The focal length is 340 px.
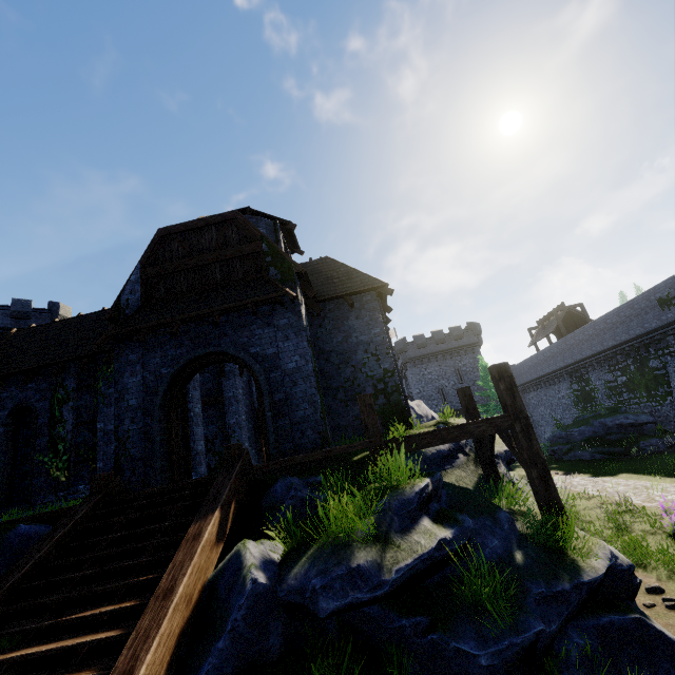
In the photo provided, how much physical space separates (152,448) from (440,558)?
8820 mm

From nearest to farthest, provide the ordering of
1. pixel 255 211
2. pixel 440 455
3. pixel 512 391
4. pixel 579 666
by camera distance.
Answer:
pixel 579 666 < pixel 512 391 < pixel 440 455 < pixel 255 211

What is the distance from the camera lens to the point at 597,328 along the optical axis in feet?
93.7

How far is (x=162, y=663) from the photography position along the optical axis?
3.67 m

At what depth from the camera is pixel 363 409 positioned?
23.7 ft

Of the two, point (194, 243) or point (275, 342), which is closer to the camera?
point (275, 342)

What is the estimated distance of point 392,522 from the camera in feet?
16.0

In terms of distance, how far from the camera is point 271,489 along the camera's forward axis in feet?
23.8

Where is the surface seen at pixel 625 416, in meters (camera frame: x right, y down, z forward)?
(20.50, 5.58, 23.98)

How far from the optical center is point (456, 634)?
415cm

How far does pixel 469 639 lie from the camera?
160 inches

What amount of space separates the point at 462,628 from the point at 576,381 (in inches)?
1454

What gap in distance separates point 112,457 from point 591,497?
64.8 feet

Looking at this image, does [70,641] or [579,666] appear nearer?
[70,641]

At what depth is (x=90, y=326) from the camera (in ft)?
52.5

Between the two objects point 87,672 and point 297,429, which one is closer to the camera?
point 87,672

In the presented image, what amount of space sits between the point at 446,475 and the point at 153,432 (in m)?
8.71

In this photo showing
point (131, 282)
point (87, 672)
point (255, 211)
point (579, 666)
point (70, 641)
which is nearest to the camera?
point (87, 672)

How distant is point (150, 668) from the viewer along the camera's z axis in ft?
11.4

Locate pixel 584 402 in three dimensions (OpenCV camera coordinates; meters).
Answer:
(24.27, 6.37, 33.12)

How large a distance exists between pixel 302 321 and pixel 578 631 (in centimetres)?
890

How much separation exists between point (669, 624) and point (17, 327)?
137 feet

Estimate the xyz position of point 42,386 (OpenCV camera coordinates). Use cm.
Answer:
(-1258, 209, 1440)
